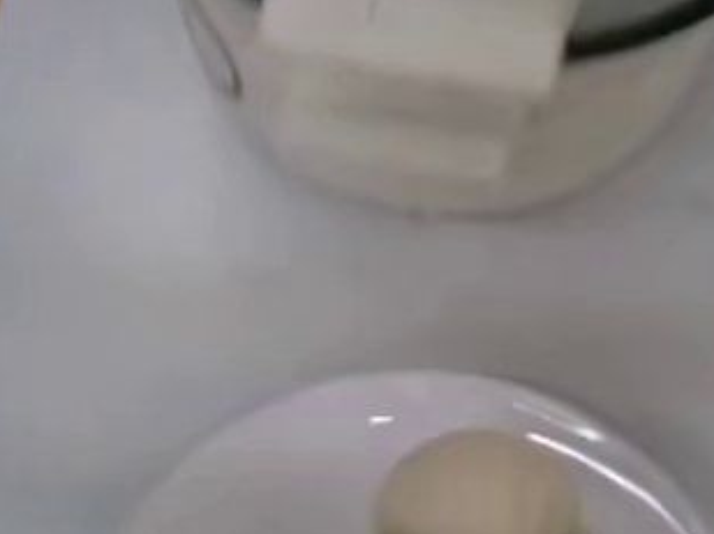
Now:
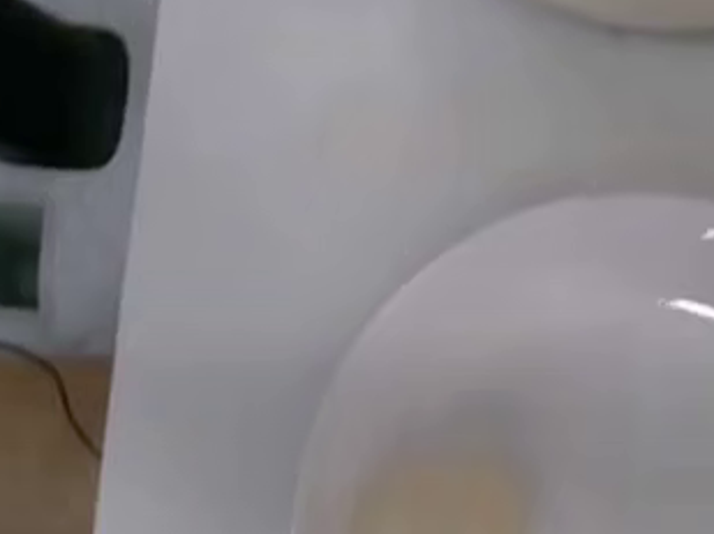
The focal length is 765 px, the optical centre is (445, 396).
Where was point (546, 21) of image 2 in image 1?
[347, 205]
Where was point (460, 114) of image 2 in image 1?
[261, 293]
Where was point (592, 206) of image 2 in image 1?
[381, 386]
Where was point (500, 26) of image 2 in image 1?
[302, 209]
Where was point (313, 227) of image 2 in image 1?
[104, 406]
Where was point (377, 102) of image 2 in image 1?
[177, 282]
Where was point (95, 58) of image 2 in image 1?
out of view
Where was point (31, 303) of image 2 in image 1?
out of view
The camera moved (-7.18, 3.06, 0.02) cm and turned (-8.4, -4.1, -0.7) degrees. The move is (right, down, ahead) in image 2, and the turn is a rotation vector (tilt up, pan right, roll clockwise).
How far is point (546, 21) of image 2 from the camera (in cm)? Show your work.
In image 1: (347, 205)
Lens distortion: small
Corrected for the turn = (347, 205) rotated by (8.4, 4.1, 0.7) degrees = (402, 81)
Parallax in x = 402 − 546 = -144 px
Pixels from centre = 402 − 445 = -43 px
Depth = (focal length × move right − pixels from centre × move ahead) ÷ parallax = (765 × (-7.18) − (-43) × 0.02) ÷ (-144) = (-5492.7 − (-0.86)) ÷ (-144) = -5491.84 ÷ (-144) = 38.1 cm
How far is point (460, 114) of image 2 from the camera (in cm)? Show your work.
In image 1: (261, 293)
Lens distortion: small
Corrected for the turn = (261, 293) rotated by (8.4, 4.1, 0.7) degrees = (315, 176)
Parallax in x = 315 − 460 = -145 px
Pixels from centre = 315 − 445 = -130 px
Depth = (focal length × move right − pixels from centre × move ahead) ÷ parallax = (765 × (-7.18) − (-130) × 0.02) ÷ (-145) = (-5492.7 − (-2.6)) ÷ (-145) = -5490.1 ÷ (-145) = 37.9 cm
